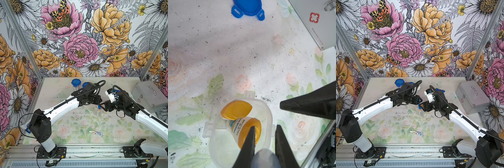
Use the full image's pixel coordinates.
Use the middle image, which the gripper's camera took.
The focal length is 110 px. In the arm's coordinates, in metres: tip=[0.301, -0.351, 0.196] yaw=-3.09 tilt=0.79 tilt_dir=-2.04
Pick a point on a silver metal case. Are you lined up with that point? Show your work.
Silver metal case: pixel (328, 16)
Going straight down, the gripper lands at: (266, 132)
Error right in the picture ~ 0.283 m
Error up in the picture ~ 0.263 m
Picture right, in the arm's axes = (cos(yaw), sin(yaw)) = (cos(-3.09), sin(-3.09)) = (-0.999, -0.052)
Picture up, in the arm's axes = (-sin(yaw), cos(yaw)) = (0.052, -0.999)
Move = error right * picture right + error up * picture up = 0.283 * (-0.999, -0.052) + 0.263 * (0.052, -0.999) = (-0.269, -0.277) m
Target = tip + move = (0.301, -0.351) + (-0.269, -0.277) = (0.032, -0.628) m
Distance to move = sqrt((-0.269)**2 + (-0.277)**2) = 0.386 m
Lined up (within 0.02 m)? 0.386 >= 0.02, so no
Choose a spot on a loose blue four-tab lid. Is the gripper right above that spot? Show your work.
Loose blue four-tab lid: pixel (246, 1)
Going straight down, the gripper lands at: (266, 132)
Error right in the picture ~ 0.028 m, after correcting for the viewing angle (in raw pixels, the point is left of the landing spot)
Error up in the picture ~ 0.280 m
Picture right, in the arm's axes = (cos(yaw), sin(yaw)) = (cos(-3.09), sin(-3.09)) = (-0.999, -0.052)
Picture up, in the arm's axes = (-sin(yaw), cos(yaw)) = (0.052, -0.999)
Move = error right * picture right + error up * picture up = 0.028 * (-0.999, -0.052) + 0.280 * (0.052, -0.999) = (-0.013, -0.281) m
Target = tip + move = (0.301, -0.351) + (-0.013, -0.281) = (0.288, -0.632) m
Distance to move = sqrt((-0.013)**2 + (-0.281)**2) = 0.281 m
Lined up (within 0.02 m)? 0.281 >= 0.02, so no
